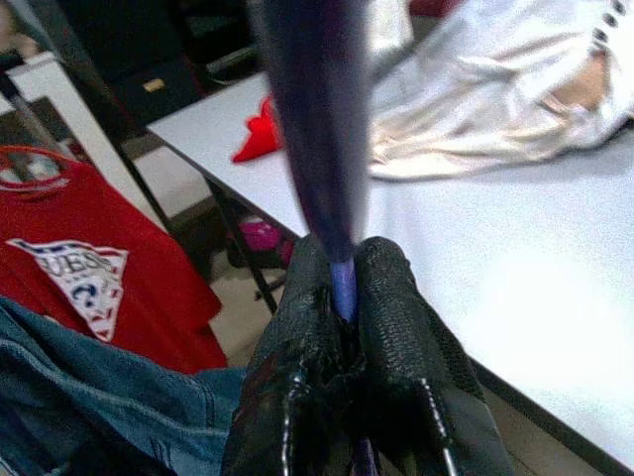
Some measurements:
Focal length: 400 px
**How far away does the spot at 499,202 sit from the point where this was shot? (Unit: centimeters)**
29.3 centimeters

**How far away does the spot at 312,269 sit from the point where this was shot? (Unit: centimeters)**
7.8 centimeters

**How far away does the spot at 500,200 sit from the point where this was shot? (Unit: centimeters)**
29.4 centimeters

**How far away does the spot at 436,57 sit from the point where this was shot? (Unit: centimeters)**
36.6 centimeters

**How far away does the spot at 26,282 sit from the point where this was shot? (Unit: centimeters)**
62.3 centimeters

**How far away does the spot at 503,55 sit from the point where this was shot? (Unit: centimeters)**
30.6 centimeters

